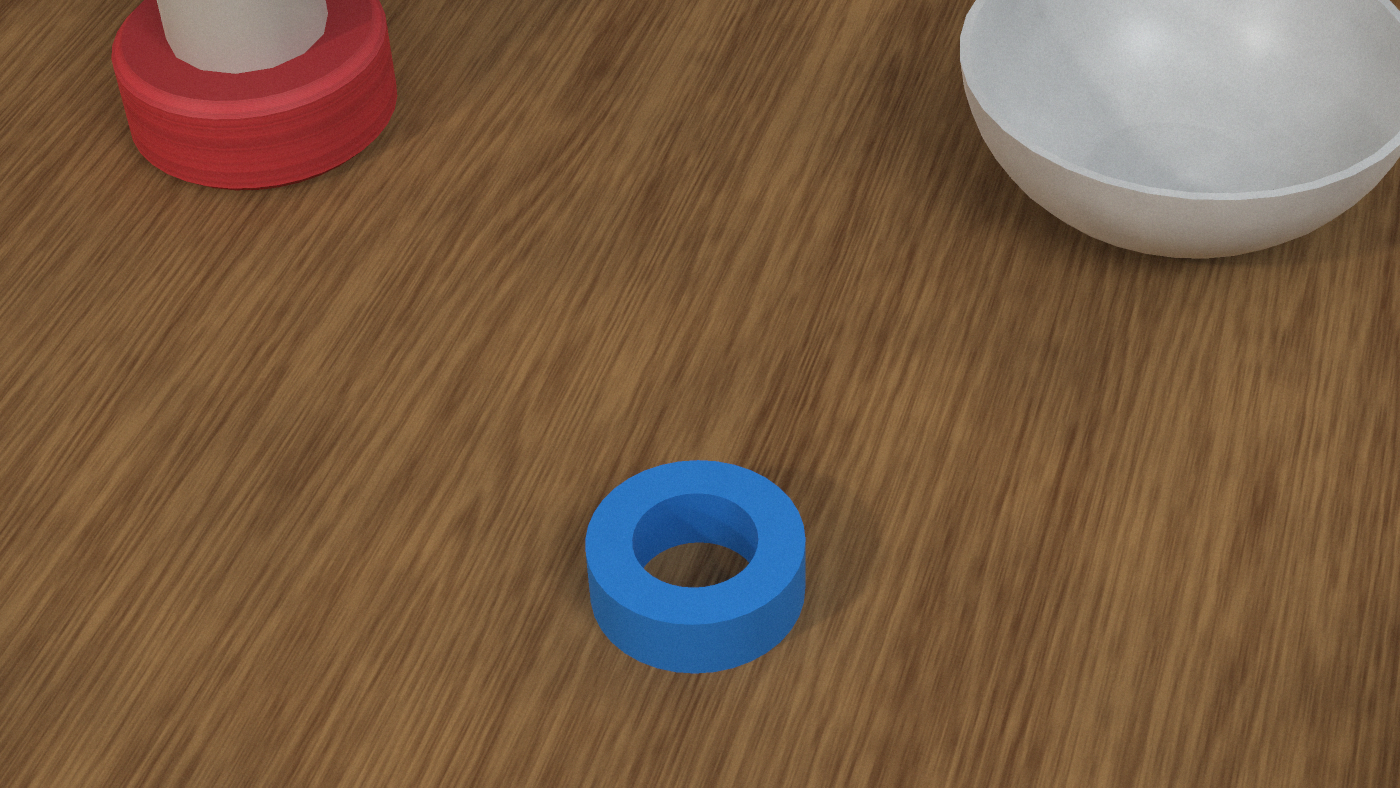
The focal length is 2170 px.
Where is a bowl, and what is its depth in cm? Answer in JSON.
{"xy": [1188, 114], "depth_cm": 69.3}
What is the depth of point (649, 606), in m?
0.535
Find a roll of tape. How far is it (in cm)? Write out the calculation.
Location: (696, 614)
Edge pixels: (588, 574), (804, 559)
Size in the image = √((804 − 588)² + (574 − 559)²) = 217 px
Physical size ≈ 5.4 cm
Distance = focal length × physical size / size in the image = 2170 × 5.4 / 217 = 54.0 cm
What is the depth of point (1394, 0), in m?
1.897
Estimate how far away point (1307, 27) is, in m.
0.682
